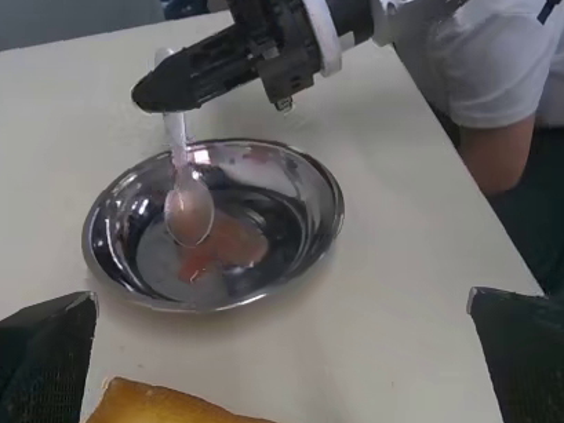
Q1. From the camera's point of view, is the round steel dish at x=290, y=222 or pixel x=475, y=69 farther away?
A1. pixel x=475, y=69

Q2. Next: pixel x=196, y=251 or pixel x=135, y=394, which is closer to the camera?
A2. pixel x=135, y=394

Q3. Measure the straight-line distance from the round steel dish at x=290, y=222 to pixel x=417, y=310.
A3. about 3 inches

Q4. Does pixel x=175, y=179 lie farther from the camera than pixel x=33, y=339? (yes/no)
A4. yes

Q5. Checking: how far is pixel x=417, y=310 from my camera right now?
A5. about 10 inches

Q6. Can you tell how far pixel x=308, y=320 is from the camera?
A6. about 10 inches

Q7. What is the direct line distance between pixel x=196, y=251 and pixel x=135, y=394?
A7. about 4 inches

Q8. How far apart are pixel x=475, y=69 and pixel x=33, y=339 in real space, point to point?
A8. about 26 inches

